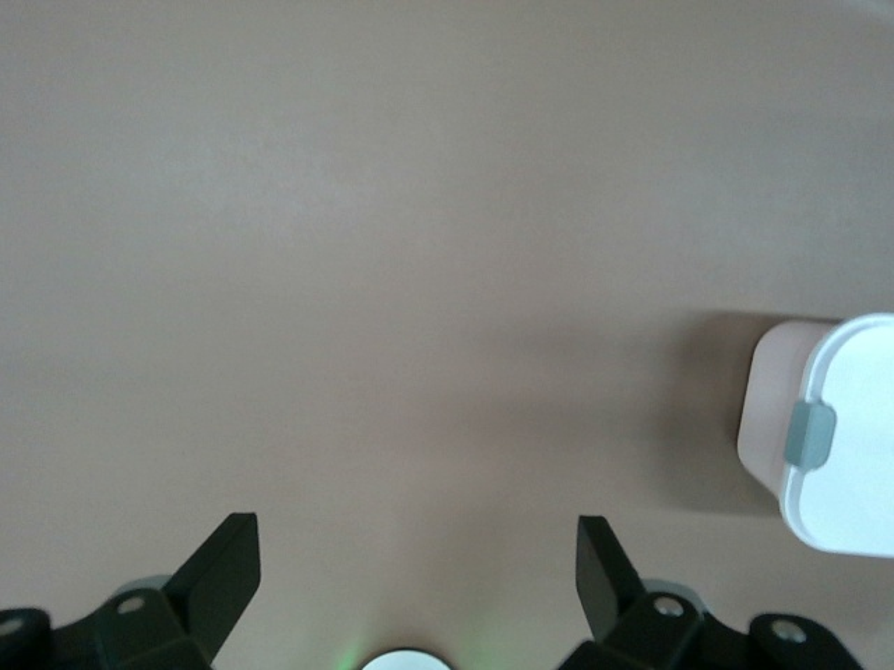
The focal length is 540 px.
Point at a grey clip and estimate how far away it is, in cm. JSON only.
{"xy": [810, 433], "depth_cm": 50.1}
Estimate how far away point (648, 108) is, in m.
0.604
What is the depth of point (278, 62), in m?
0.585
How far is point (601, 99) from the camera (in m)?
0.601
